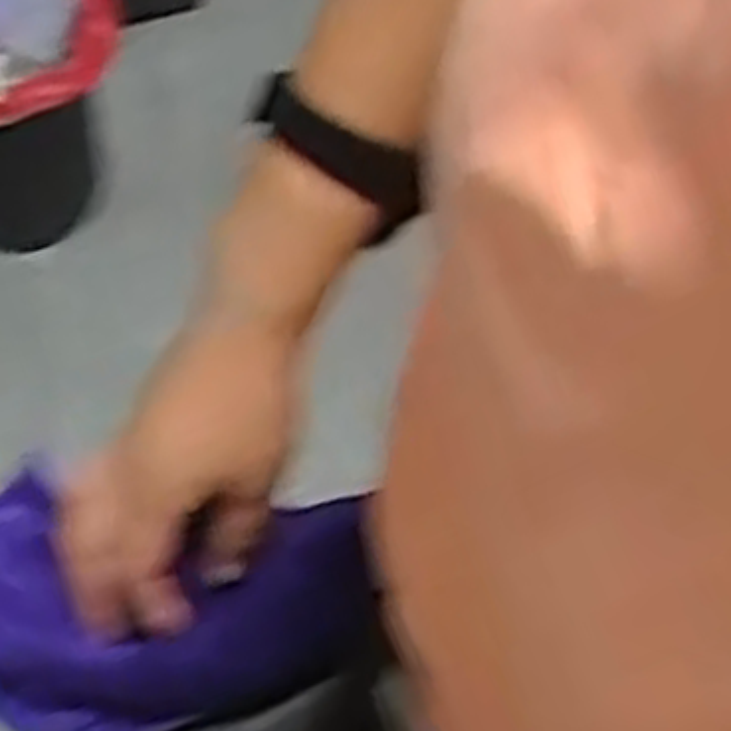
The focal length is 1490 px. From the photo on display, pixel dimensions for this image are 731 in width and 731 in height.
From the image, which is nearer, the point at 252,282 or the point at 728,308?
the point at 728,308

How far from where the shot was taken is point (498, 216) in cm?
33.4

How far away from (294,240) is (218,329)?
4.9cm

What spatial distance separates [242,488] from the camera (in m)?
0.622

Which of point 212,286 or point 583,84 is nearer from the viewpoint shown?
point 583,84

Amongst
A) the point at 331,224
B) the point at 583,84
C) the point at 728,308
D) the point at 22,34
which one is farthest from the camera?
the point at 22,34

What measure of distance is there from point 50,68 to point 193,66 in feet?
1.099

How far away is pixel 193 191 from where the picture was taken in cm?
169.7

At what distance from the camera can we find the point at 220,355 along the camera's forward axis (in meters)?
0.607

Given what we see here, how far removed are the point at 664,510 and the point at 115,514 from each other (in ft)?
1.265

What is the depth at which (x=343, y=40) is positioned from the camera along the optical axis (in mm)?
564

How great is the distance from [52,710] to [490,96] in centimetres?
43.5

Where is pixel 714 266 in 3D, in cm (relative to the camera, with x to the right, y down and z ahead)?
(6.0, -1.7, 26.7)

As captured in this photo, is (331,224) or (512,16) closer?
(512,16)

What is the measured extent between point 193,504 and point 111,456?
0.134 ft

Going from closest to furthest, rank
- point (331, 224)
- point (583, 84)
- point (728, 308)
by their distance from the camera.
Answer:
point (728, 308) → point (583, 84) → point (331, 224)

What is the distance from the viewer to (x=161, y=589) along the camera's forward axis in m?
0.648

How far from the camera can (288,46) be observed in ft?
5.824

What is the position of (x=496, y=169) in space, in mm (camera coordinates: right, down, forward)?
(28, -42, 333)

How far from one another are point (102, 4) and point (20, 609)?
92.6cm

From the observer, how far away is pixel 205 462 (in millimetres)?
617

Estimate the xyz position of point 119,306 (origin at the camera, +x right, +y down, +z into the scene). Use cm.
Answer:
(-26.6, -6.4, 160.9)

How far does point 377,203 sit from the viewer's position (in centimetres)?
60.1
